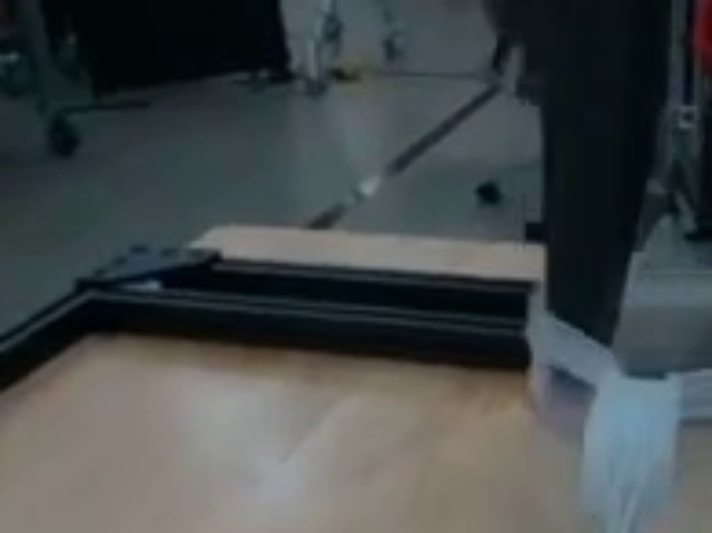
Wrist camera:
**Question:** From this vantage point, how far off is pixel (465, 60)?
**Answer:** 504.2 cm

**Question:** camera to pixel (308, 173) distance pls
**Answer:** 381.9 cm

**Question:** Could you estimate how far pixel (96, 315) is from the camera?
**Answer:** 66.7 cm

**Question:** Which object lies further away from the lens, pixel (85, 323) or pixel (162, 78)?
**Answer:** pixel (162, 78)

